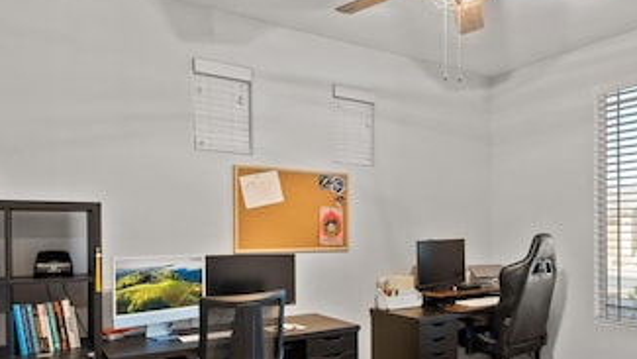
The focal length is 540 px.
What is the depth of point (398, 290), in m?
4.008
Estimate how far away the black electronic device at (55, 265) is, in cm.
264.7
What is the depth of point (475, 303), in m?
4.037
